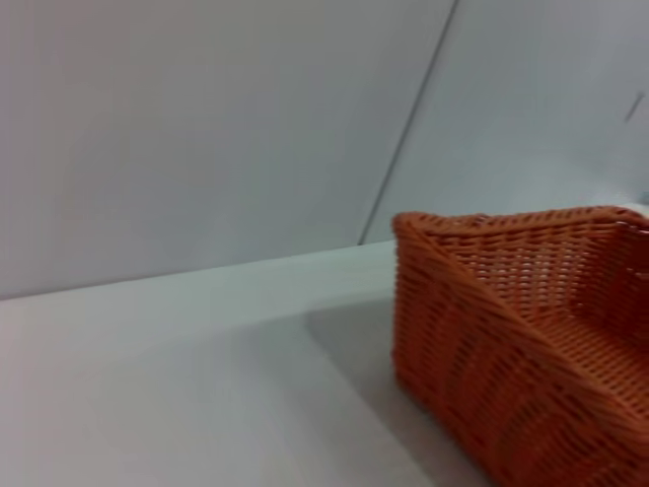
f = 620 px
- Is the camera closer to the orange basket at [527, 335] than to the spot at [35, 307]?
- Yes.
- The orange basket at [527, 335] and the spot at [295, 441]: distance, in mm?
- 126mm
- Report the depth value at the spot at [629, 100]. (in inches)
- 26.7in or so.
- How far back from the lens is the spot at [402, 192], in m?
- I'd say 0.522m.
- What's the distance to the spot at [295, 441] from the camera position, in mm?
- Approximately 314mm.
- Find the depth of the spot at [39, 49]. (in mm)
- That's 286mm.
